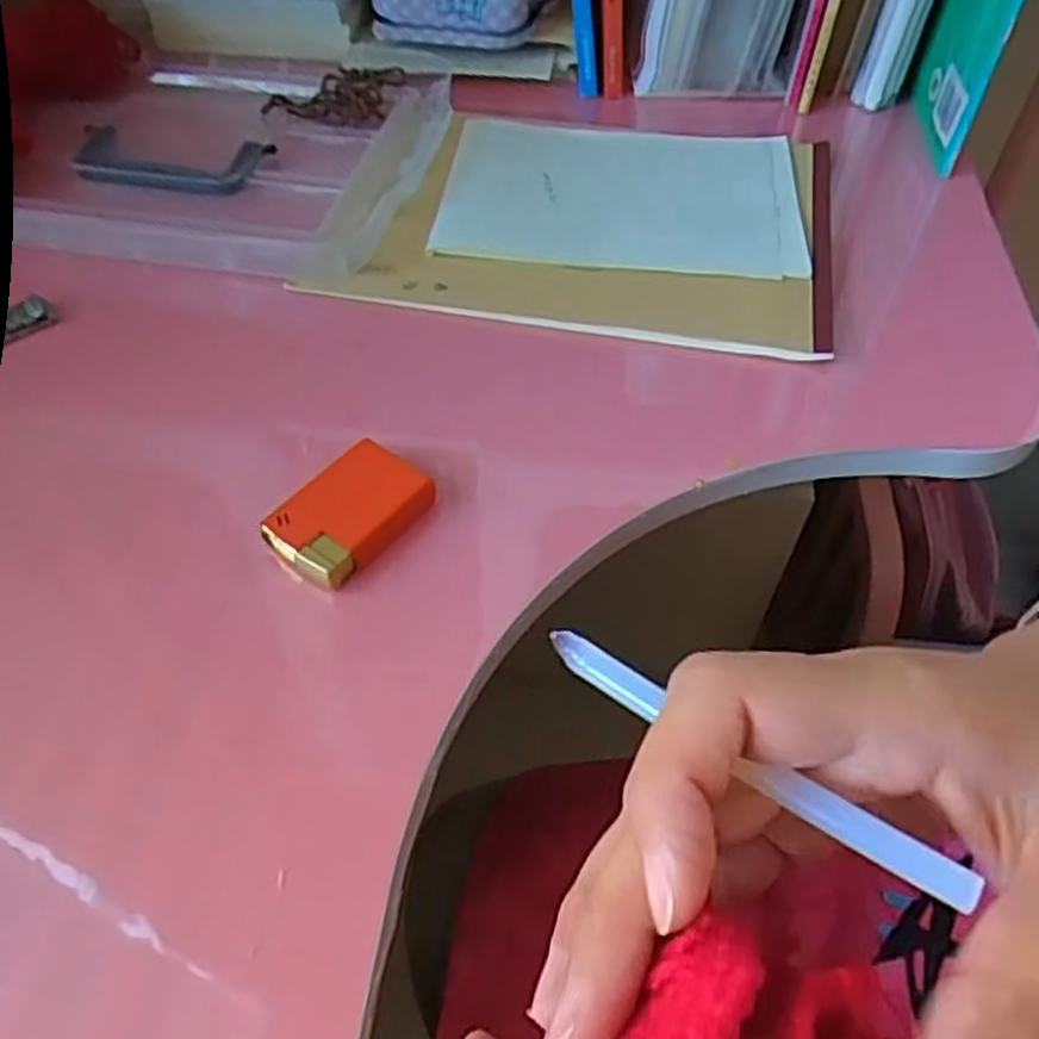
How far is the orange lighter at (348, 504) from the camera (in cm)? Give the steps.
Edges: (286, 564), (409, 462)
Actual size ≈ 6.0 cm
Size in the image = √((409 - 286)² + (564 - 462)²) = 160 px
Focal length ≈ 850 px
Distance = focal length × actual size / size in the image = 850 × 6.0 / 160 = 31.9 cm
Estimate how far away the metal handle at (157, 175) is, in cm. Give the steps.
Edges: (77, 151), (254, 170)
Actual size ≈ 9.9 cm
Size in the image = √((254 - 77)² + (170 - 151)²) = 178 px
Distance = focal length × actual size / size in the image = 850 × 9.9 / 178 = 47.3 cm
